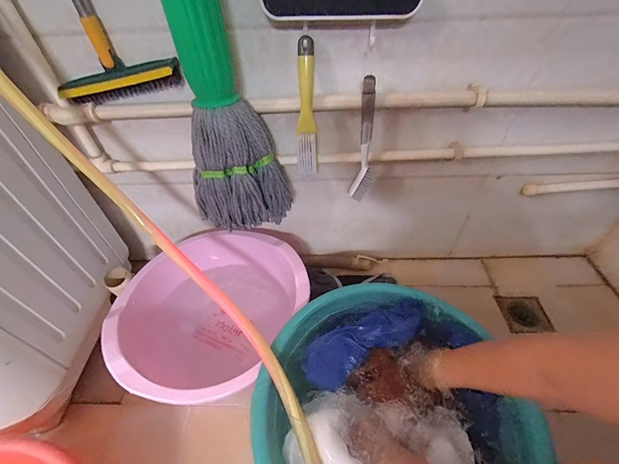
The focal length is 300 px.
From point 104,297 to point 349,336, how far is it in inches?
21.39

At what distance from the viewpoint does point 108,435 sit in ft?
1.91

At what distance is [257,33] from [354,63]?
0.17 metres

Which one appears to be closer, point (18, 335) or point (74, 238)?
point (18, 335)

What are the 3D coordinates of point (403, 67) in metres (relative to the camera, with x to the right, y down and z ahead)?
(0.162, -0.283, 0.510)

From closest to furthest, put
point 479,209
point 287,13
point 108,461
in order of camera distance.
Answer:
point 287,13, point 108,461, point 479,209

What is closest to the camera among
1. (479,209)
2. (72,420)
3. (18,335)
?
(18,335)

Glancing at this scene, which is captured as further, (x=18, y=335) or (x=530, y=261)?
(x=530, y=261)

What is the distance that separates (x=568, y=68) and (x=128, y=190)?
0.94m

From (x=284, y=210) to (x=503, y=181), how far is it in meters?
0.52

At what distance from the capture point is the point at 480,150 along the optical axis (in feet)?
2.00

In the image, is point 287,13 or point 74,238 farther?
point 74,238

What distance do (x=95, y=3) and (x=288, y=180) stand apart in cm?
43.4

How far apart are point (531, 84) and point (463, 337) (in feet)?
1.63

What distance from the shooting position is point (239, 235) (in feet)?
2.40

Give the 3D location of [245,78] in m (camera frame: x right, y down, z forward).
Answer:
(-0.114, -0.271, 0.522)

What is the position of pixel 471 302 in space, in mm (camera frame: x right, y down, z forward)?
(434, 188, 792)

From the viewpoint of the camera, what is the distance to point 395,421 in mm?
444

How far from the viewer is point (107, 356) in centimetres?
51.7

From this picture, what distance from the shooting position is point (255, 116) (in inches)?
19.94

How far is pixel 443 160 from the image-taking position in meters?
0.63

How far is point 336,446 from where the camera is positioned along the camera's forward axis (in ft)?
1.36

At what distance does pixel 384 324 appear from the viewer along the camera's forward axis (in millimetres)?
536
